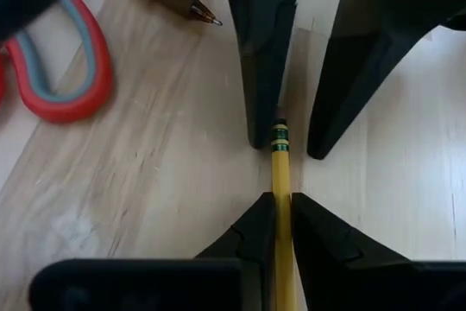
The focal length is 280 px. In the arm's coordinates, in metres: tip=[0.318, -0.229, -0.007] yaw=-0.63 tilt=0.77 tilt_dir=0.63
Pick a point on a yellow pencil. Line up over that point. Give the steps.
Yellow pencil: pixel (285, 271)
Spot straight below the gripper: (281, 209)
Gap right in the image ~ -0.001 m
Gap up in the image ~ -0.024 m
Image right, in the arm's axes = (cos(yaw), sin(yaw)) = (cos(-0.63), sin(-0.63)) = (0.808, -0.589)
Image up, in the arm's axes = (-sin(yaw), cos(yaw)) = (0.589, 0.808)
Move = gap right * image right + gap up * image up = -0.001 * (0.808, -0.589) + (-0.024) * (0.589, 0.808) = (-0.015, -0.019) m
Target = tip + move = (0.318, -0.229) + (-0.015, -0.019) = (0.303, -0.248) m
Length of the move = sqrt((-0.015)**2 + (-0.019)**2) = 0.024 m
Lined up to begin with (within 0.02 m)? 0.024 >= 0.02, so no
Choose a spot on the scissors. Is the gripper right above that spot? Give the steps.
Scissors: pixel (59, 108)
Spot straight below the gripper: (281, 209)
Gap right in the image ~ -0.085 m
Gap up in the image ~ 0.031 m
Image right, in the arm's axes = (cos(yaw), sin(yaw)) = (cos(-0.63), sin(-0.63)) = (0.808, -0.589)
Image up, in the arm's axes = (-sin(yaw), cos(yaw)) = (0.589, 0.808)
Move = gap right * image right + gap up * image up = -0.085 * (0.808, -0.589) + 0.031 * (0.589, 0.808) = (-0.050, 0.075) m
Target = tip + move = (0.318, -0.229) + (-0.050, 0.075) = (0.268, -0.154) m
Length of the move = sqrt((-0.050)**2 + 0.075**2) = 0.090 m
Lined up (within 0.02 m)? 0.090 >= 0.02, so no
